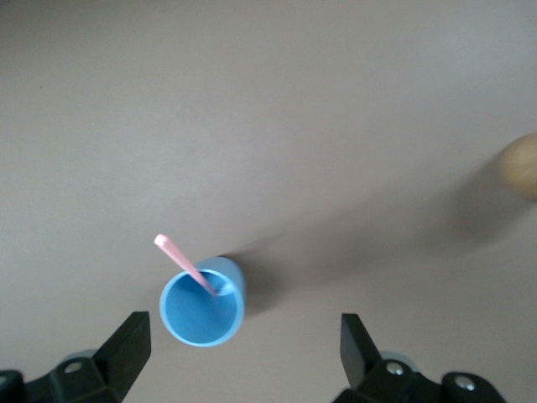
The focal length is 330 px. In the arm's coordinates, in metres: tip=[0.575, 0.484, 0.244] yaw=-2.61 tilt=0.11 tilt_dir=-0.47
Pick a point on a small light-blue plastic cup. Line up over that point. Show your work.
Small light-blue plastic cup: at (198, 318)
Spot straight below the gripper: (271, 244)
Offset right in the picture ≈ -0.079 m
Offset up in the picture ≈ -0.074 m
Picture right, in the arm's axes = (cos(yaw), sin(yaw)) = (cos(-2.61), sin(-2.61)) = (-0.862, -0.507)
Picture up, in the arm's axes = (-sin(yaw), cos(yaw)) = (0.507, -0.862)
Move = offset right × picture right + offset up × picture up = -0.079 × (-0.862, -0.507) + (-0.074) × (0.507, -0.862) = (0.031, 0.104) m
Target = tip + move = (0.575, 0.484) + (0.031, 0.104) = (0.606, 0.588) m
Length of the move = √(0.031² + 0.104²) = 0.109 m
Lined up to begin with (within 0.02 m)? 0.109 ≥ 0.02, so no
